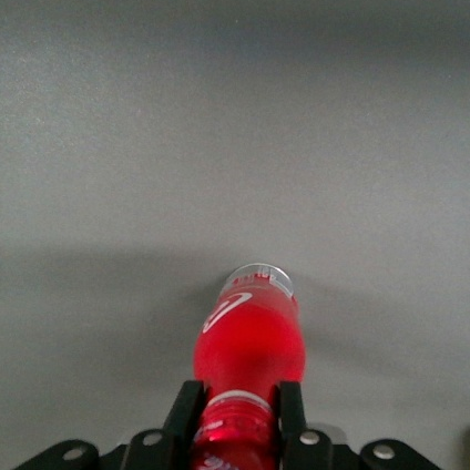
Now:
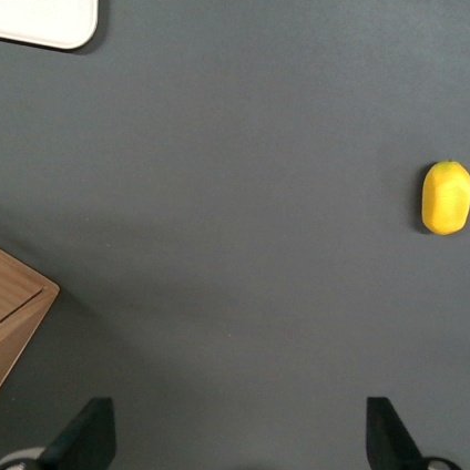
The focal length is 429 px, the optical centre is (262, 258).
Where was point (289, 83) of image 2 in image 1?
hidden
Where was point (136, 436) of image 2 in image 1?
out of view
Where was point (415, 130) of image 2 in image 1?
[445, 379]
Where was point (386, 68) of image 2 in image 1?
[386, 300]
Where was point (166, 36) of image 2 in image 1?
[55, 292]
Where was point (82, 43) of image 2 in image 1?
out of view
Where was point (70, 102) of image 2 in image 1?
out of view
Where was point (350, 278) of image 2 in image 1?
out of view
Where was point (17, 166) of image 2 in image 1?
out of view
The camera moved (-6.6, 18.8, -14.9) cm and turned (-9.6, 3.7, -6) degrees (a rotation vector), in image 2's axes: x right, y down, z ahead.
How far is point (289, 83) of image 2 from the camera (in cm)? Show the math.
Same point in image 1: hidden, so can't triangulate
Depth by eye ≈ 45.4 cm
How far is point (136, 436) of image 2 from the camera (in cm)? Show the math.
Same point in image 1: out of view, so can't triangulate
Depth by eye ≈ 60.3 cm
